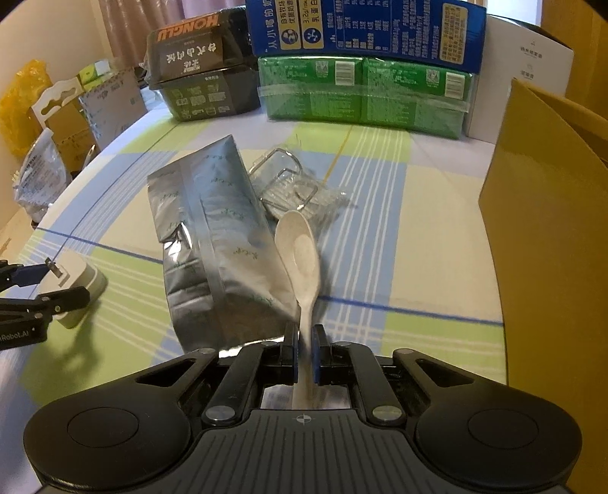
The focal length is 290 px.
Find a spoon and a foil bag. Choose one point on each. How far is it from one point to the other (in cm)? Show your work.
Spoon: pixel (300, 258), depth ≈ 18.9 cm
Foil bag: pixel (213, 243), depth ≈ 17.4 cm
Offset across the image ≈ 5.5 cm
Depth offset = 18.9 - 17.4 = 1.5 cm
Total distance = sqrt(offset across the image^2 + depth offset^2) = sqrt(5.5^2 + 1.5^2) = 5.7 cm
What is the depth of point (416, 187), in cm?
25.4
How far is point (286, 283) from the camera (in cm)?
17.8
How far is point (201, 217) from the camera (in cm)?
17.9
